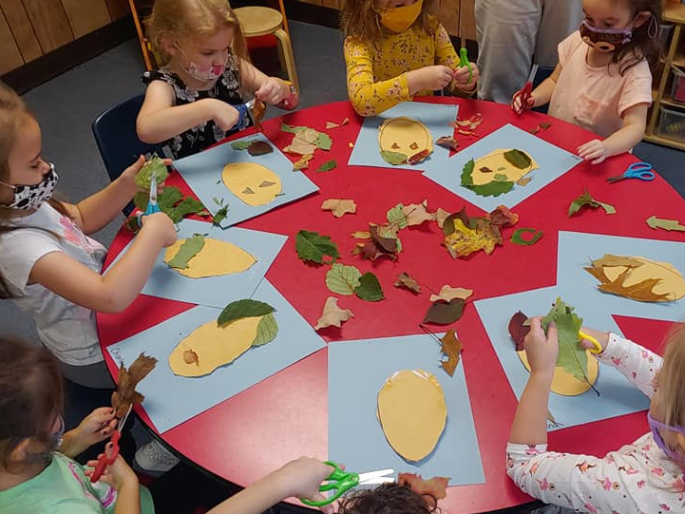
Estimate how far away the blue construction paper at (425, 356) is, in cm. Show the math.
Edge pixels: (328, 412), (472, 412)
Actual size across the view ≈ 27.5 cm
Size in pixels = 472 - 328 = 144 px
Focal length ≈ 620 px
Depth = focal length × actual size / size in pixels = 620 × 27.5 / 144 = 118.4 cm
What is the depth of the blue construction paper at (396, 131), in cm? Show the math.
Edge pixels: (359, 130), (452, 137)
Actual size across the view ≈ 28.8 cm
Size in pixels = √((452 - 359)² + (137 - 130)²) = 93 px
Depth = focal length × actual size / size in pixels = 620 × 28.8 / 93 = 192.0 cm
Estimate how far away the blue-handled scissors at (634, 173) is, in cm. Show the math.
Edge pixels: (607, 178), (655, 177)
Actual size across the view ≈ 13.4 cm
Size in pixels = √((655 - 607)² + (178 - 177)²) = 48 px
Depth = focal length × actual size / size in pixels = 620 × 13.4 / 48 = 173.1 cm
